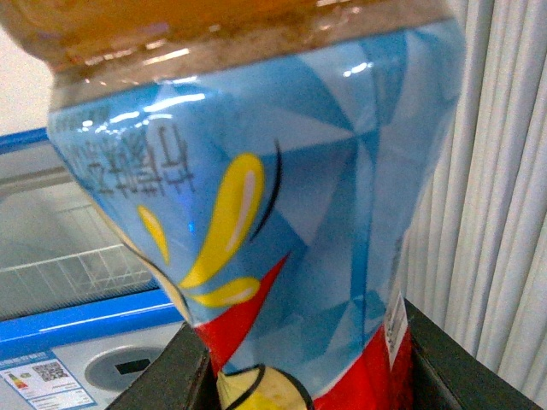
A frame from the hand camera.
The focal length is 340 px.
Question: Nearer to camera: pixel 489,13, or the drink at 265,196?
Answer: Looks like the drink at 265,196.

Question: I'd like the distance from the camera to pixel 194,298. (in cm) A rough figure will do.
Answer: Its depth is about 6 cm.

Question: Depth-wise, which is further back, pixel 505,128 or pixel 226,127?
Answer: Pixel 505,128 is the more distant one.

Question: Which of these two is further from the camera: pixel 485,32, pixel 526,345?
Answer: That's pixel 526,345.

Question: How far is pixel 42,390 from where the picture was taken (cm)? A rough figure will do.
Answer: The depth is 39 cm.

